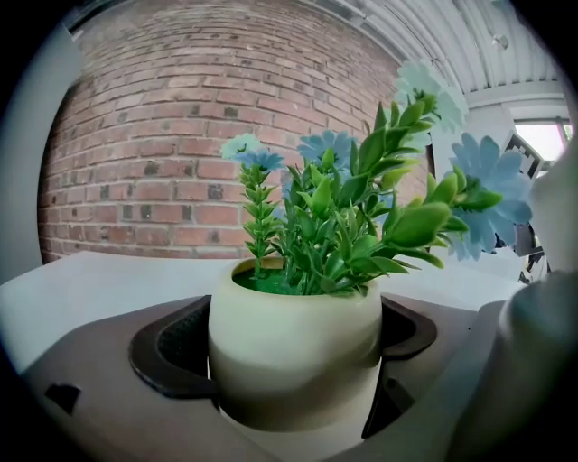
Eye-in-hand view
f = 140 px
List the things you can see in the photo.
A cream pot with green leaves and blue flowers, black gripper fingers, a white surface, a brick wall and a white ceiling are in view.

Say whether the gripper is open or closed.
The gripper is open, with its black fingers spread to either side of the pot.

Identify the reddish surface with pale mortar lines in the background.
It is a brick wall.

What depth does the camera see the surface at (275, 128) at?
13.6 inches

